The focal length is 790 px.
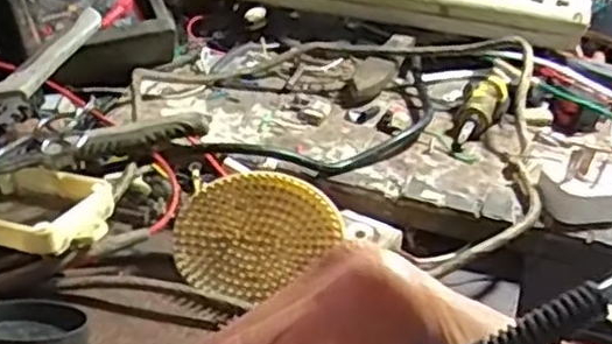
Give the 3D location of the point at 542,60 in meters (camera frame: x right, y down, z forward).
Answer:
(0.186, -0.089, 0.643)

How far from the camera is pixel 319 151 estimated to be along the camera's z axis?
0.527 m

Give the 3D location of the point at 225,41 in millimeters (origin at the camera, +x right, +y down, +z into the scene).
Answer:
(-68, -109, 659)

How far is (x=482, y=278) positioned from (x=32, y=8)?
0.368 metres

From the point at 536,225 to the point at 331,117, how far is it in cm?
16.4

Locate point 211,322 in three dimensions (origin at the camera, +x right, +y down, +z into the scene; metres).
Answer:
(-0.050, 0.080, 0.415)

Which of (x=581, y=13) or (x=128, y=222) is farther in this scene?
(x=581, y=13)

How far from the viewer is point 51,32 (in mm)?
562

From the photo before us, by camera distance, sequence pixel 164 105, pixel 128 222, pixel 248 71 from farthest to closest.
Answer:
pixel 248 71, pixel 164 105, pixel 128 222

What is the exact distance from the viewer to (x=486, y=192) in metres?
0.505

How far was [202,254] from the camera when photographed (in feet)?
1.418

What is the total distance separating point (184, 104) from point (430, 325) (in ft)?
1.292

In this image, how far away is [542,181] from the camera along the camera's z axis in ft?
1.624

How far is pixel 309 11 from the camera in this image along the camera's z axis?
0.679 metres

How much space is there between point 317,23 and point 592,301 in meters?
0.523

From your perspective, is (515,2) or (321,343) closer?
(321,343)

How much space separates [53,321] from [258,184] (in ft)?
0.432

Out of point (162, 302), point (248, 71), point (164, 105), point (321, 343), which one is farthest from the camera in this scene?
point (248, 71)

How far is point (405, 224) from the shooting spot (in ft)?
1.630

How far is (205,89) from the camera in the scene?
591 millimetres

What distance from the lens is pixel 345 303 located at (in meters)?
0.202

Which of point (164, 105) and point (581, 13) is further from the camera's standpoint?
point (581, 13)
